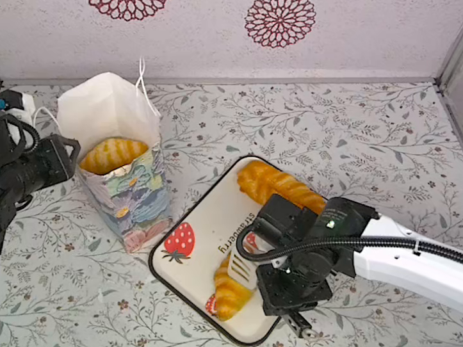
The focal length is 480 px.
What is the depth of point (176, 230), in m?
0.964
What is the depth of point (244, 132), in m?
1.143
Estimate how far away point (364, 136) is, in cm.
113.7
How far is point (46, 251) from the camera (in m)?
0.946
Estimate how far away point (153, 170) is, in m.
0.818
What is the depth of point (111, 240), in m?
0.960
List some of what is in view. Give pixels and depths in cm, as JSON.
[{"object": "fake croissant", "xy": [108, 152], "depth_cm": 93.4}, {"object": "white floral paper bag", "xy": [118, 141], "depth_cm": 94.5}]
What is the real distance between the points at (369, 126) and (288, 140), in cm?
20.4
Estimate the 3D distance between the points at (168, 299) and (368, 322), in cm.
36.4
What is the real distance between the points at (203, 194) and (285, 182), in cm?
17.6
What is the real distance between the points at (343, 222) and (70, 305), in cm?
56.3
